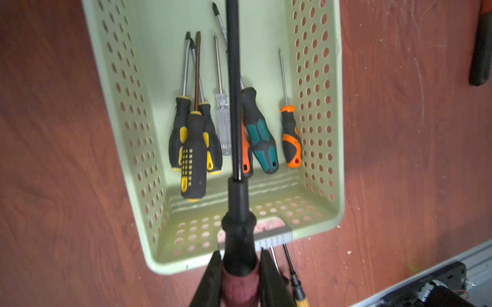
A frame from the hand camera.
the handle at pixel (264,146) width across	25 millimeters
